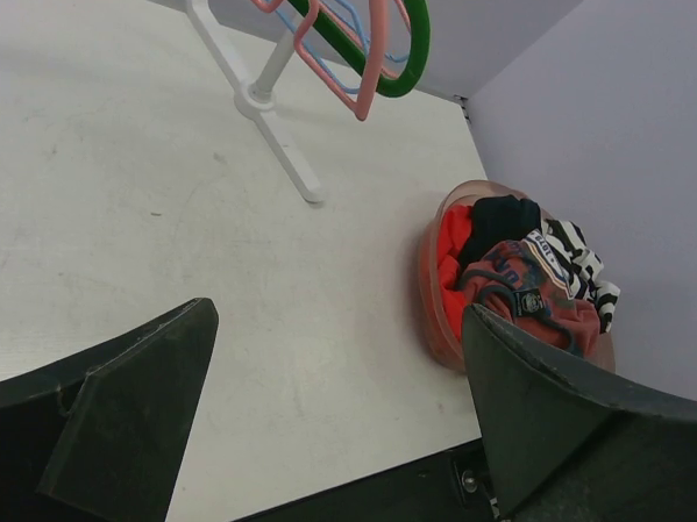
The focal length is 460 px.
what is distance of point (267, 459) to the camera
0.505 m
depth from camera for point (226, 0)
0.738 m
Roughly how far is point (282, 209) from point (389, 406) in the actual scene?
0.311 m
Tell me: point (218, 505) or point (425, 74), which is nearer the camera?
point (218, 505)
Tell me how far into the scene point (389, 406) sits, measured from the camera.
0.625 m
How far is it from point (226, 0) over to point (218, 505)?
0.729 m
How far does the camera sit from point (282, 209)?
0.653 m
